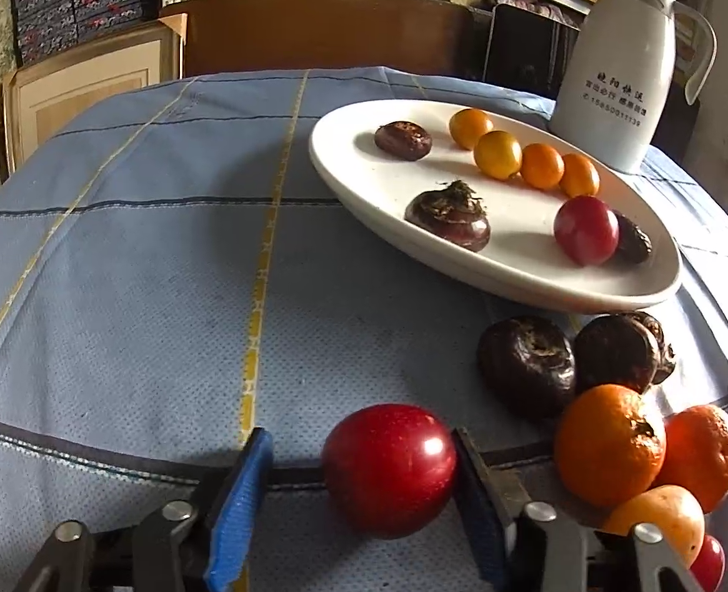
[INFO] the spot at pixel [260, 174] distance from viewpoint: 0.253 meters
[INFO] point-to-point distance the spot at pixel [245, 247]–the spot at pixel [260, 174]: 0.083 meters
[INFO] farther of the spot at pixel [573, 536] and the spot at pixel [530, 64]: The spot at pixel [530, 64]
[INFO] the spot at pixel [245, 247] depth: 0.196 meters
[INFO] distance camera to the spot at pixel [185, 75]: 0.911 meters
